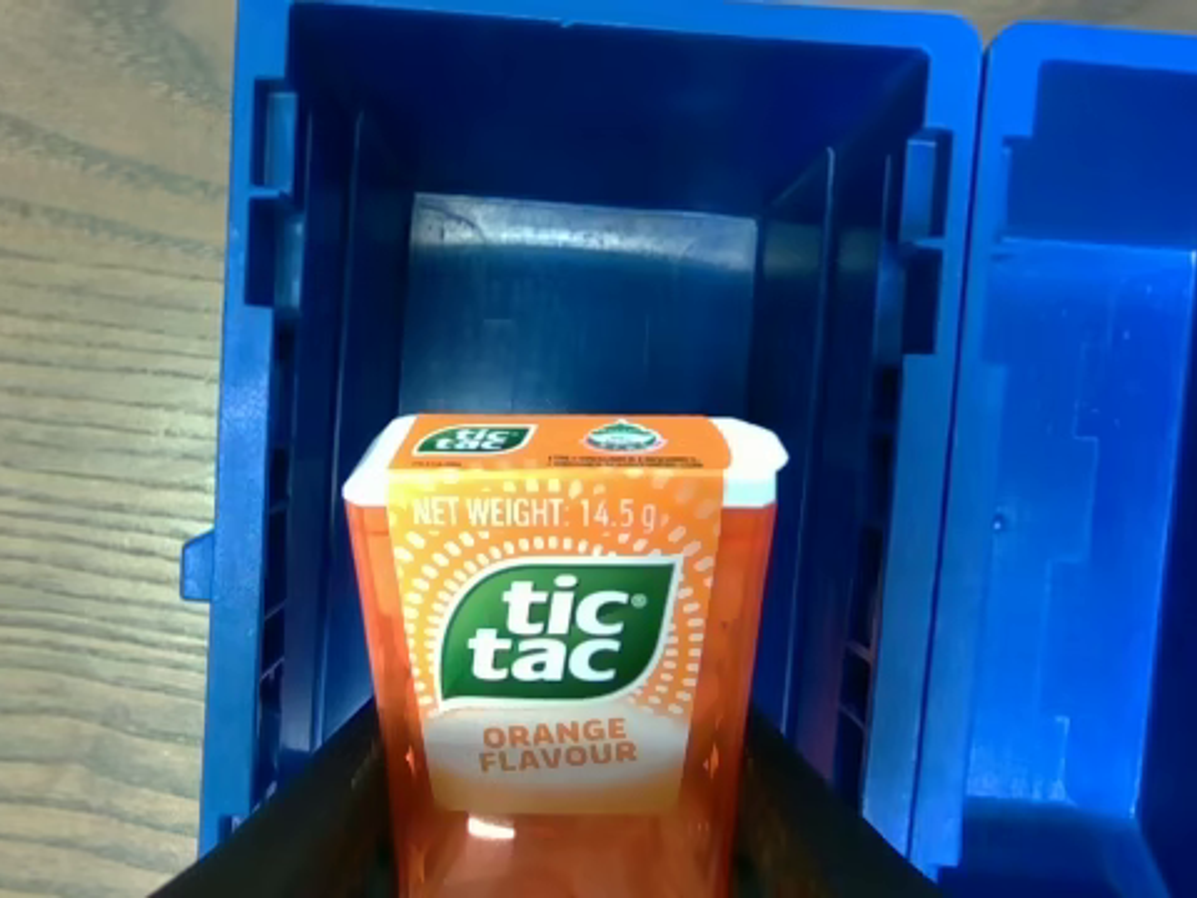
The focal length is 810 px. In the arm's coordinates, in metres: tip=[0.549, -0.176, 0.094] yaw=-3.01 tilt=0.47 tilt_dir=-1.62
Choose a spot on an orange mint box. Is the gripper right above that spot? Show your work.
Orange mint box: at (564, 637)
Where the gripper would land: (548, 750)
Offset right in the picture ~ 0.001 m
Offset up in the picture ~ 0.020 m
Picture right, in the arm's axes = (cos(yaw), sin(yaw)) = (cos(-3.01), sin(-3.01)) = (-0.991, -0.131)
Picture up, in the arm's axes = (-sin(yaw), cos(yaw)) = (0.131, -0.991)
Move = offset right * picture right + offset up * picture up = 0.001 * (-0.991, -0.131) + 0.020 * (0.131, -0.991) = (0.002, -0.020) m
Goal = tip + move = (0.549, -0.176) + (0.002, -0.020) = (0.551, -0.196) m
Length of the move = sqrt(0.002**2 + (-0.020)**2) = 0.02010 m
Lined up (within 0.02 m)? 0.02010 >= 0.02, so no
